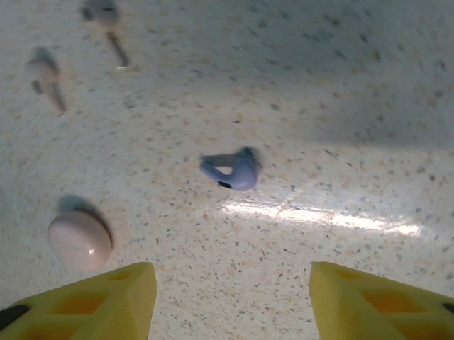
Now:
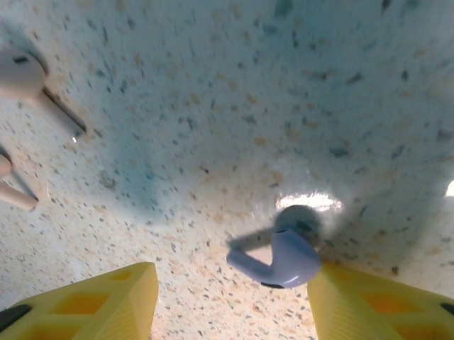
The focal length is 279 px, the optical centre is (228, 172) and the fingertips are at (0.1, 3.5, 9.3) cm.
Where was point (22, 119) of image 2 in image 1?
[83, 47]
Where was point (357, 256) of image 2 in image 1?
[274, 176]
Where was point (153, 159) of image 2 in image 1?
[167, 93]
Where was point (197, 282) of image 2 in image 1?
[169, 191]
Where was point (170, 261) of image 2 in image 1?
[154, 172]
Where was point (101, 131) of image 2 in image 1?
[141, 67]
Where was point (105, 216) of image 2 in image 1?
[116, 130]
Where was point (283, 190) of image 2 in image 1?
[241, 126]
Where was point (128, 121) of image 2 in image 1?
[160, 64]
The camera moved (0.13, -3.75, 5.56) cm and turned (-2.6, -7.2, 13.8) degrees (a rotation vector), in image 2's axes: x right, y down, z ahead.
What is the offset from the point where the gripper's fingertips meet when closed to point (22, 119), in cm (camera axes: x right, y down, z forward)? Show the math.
In image 1: (83, 47)
Lens distortion: small
Without the rotation = (83, 47) rotated by (2.6, 7.2, -13.8) degrees = (97, 73)
Disparity in x = 97 - 22 = 75 px
Pixels from centre = 97 - 228 = -131 px
Depth = (focal length * move right - pixels from centre * move ahead) / disparity = (279 * 0.13 - (-131) * 5.56) / 75 = (36.27 - (-728.36)) / 75 = 764.63 / 75 = 10.2 cm
Right of the camera = (x - centre x) * depth / focal length = (22 - 228) * 10.2 / 279 = -7.5 cm
Down from the camera = (y - centre y) * depth / focal length = (119 - 172) * 10.2 / 279 = -1.9 cm
From the fingertips = (right, down, depth) - fingertips = (-7.5, -1.9, 10.2) - (0.1, 3.5, 9.3) = (-7.6, -5.4, 0.9) cm
If I closed now, would that point be between the fingertips? no
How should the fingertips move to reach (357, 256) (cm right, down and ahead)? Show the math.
In image 1: (274, 176)
Lens distortion: small
Without the rotation = (274, 176) rotated by (2.6, 7.2, -13.8) degrees = (309, 148)
Disparity in y = 148 - 256 = -108 px
Pixels from centre = 148 - 172 = -24 px
Depth = (focal length * move down - pixels from centre * move ahead) / disparity = (279 * (-3.75) - (-24) * 5.56) / (-108) = (-1046.25 - (-133.44)) / (-108) = -912.81 / (-108) = 8.5 cm
Right of the camera = (x - centre x) * depth / focal length = (357 - 228) * 8.5 / 279 = 3.9 cm
Down from the camera = (y - centre y) * depth / focal length = (256 - 172) * 8.5 / 279 = 2.6 cm
From the fingertips = (right, down, depth) - fingertips = (3.9, 2.6, 8.5) - (0.1, 3.5, 9.3) = (3.8, -0.9, -0.8) cm
If I closed now, would that point be between the fingertips? maybe
